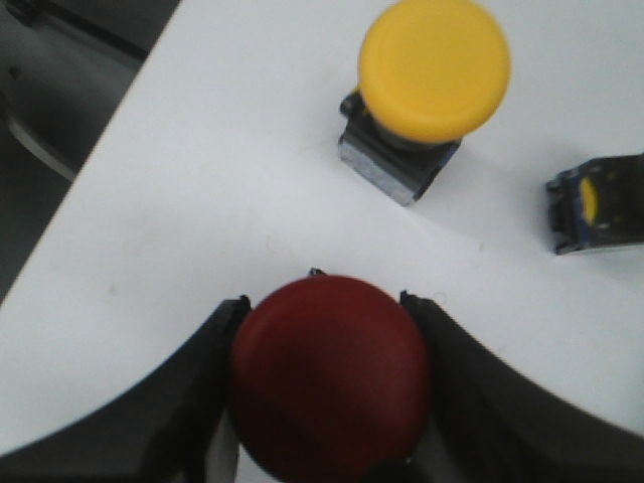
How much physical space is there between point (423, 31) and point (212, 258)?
0.115 m

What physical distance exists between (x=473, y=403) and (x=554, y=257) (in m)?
0.132

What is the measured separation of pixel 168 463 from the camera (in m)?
0.064

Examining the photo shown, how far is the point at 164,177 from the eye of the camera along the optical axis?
0.198m

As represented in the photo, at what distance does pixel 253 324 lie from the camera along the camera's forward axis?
0.326 feet

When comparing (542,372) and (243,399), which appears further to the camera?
(542,372)

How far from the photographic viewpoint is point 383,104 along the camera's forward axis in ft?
0.409

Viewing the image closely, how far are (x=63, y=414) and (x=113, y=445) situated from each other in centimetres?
14.7

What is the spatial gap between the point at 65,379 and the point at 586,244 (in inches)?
7.64

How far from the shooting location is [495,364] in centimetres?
8.8

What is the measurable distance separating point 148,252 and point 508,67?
14.3 cm

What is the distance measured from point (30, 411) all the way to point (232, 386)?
131 mm

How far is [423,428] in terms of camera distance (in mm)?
97

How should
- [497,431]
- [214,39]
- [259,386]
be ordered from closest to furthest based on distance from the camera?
[497,431] → [259,386] → [214,39]

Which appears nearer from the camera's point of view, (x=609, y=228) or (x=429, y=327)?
(x=429, y=327)

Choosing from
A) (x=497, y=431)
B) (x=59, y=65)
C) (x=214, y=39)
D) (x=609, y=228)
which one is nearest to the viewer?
(x=497, y=431)

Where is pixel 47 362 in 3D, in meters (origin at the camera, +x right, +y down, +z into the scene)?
(-0.103, 0.054, 0.187)

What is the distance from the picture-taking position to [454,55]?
0.126 m

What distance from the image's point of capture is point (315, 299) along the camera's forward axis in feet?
0.327

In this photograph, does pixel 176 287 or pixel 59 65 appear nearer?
pixel 176 287

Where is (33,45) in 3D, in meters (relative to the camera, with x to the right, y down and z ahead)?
(-0.552, -0.331, 0.949)

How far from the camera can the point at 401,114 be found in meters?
0.124

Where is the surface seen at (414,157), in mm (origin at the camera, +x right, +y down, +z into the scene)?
(29, -20, 158)
